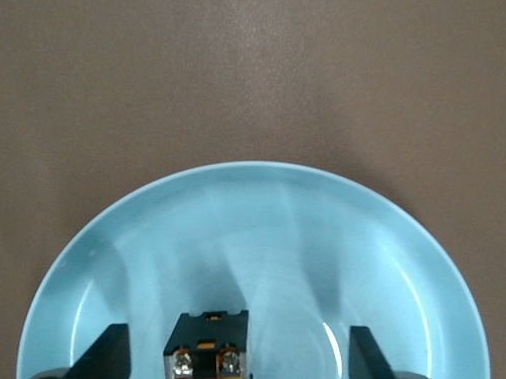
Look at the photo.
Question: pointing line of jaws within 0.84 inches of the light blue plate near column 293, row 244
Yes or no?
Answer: No

